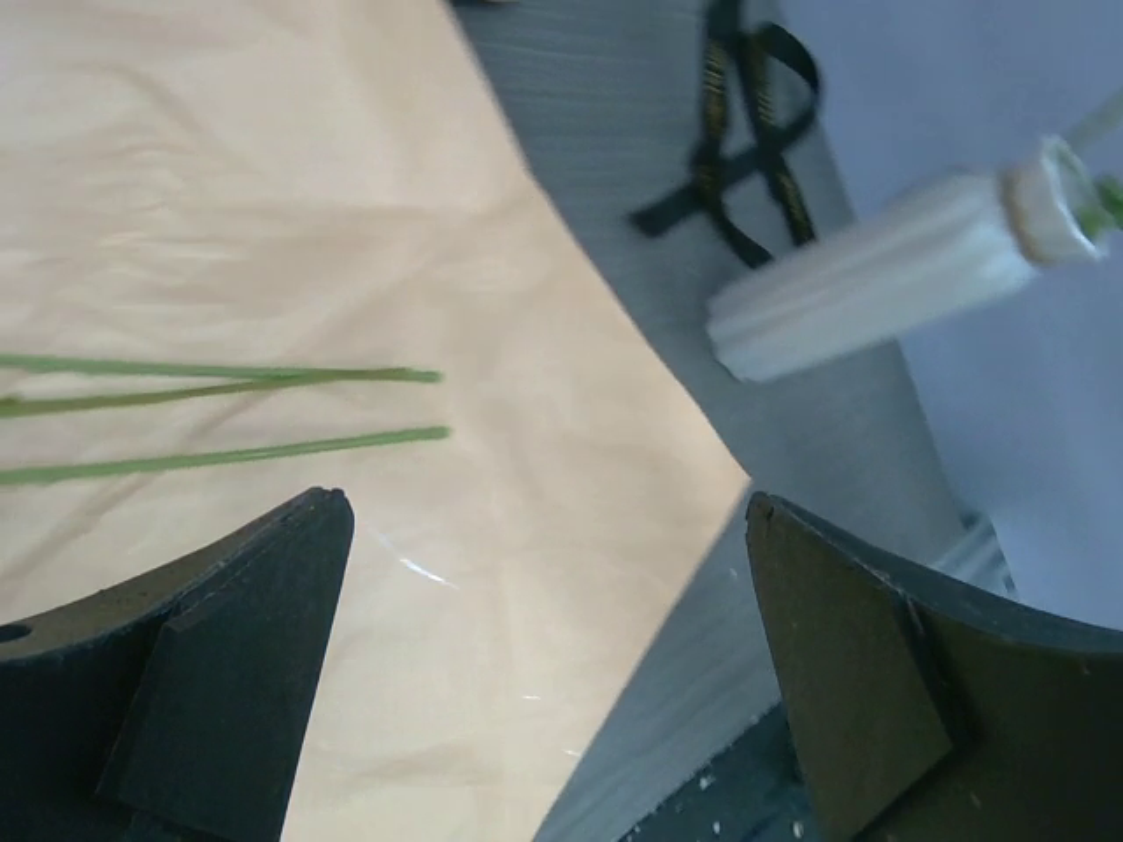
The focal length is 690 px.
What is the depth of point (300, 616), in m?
0.12
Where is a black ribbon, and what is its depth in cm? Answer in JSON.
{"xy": [730, 48], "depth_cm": 63.8}
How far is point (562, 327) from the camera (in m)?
0.45
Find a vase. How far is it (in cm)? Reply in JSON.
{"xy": [969, 237], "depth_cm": 38.1}
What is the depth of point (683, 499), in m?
0.48
